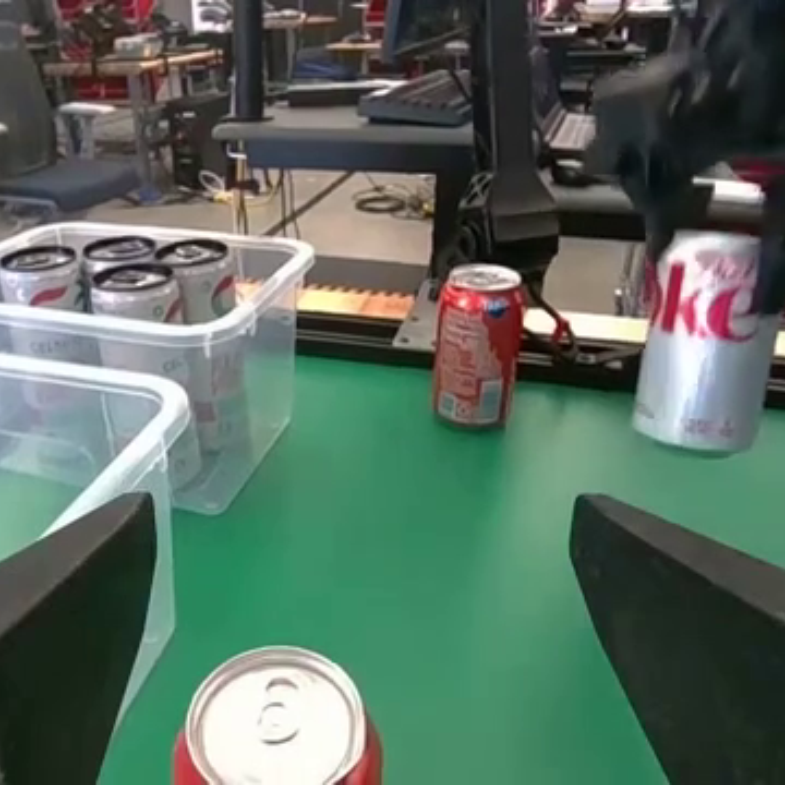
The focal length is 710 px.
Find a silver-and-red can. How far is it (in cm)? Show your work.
Location: (280, 729)
Edge pixels: (186, 715), (367, 715)
Apparent size = 367 - 186 = 181 px
True size ~ 5.4 cm
Depth = focal length * true size / apparent size = 710 * 5.4 / 181 = 21.2 cm
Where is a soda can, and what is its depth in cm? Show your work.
Location: (711, 339)
Edge pixels: (698, 449), (719, 234)
Apparent size = sqrt((719 - 698)**2 + (449 - 234)**2) = 216 px
True size ~ 12.1 cm
Depth = focal length * true size / apparent size = 710 * 12.1 / 216 = 39.8 cm
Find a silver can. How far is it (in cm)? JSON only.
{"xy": [201, 262], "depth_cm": 48.4}
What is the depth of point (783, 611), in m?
0.068
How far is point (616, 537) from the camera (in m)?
0.093
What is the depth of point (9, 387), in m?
0.377
